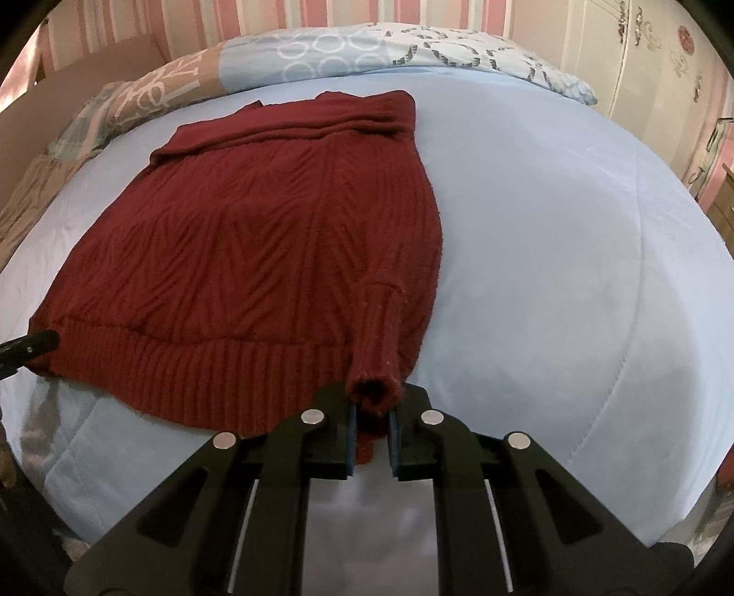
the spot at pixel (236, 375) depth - 131 millimeters
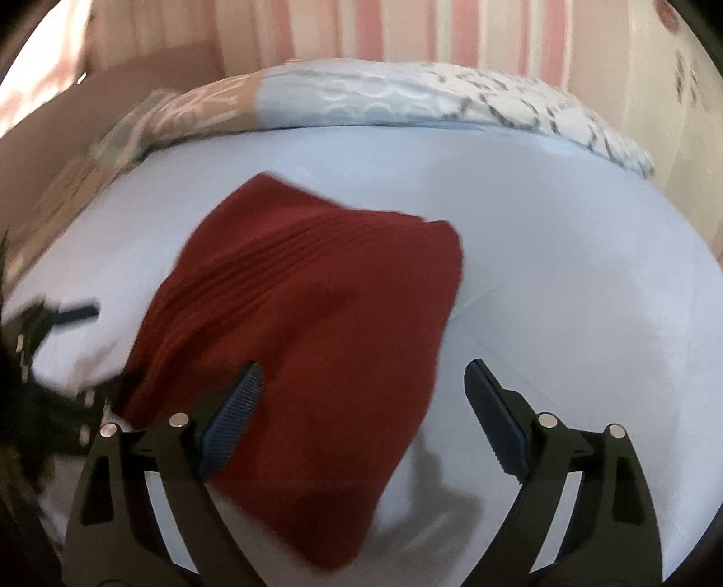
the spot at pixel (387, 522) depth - 122 millimeters
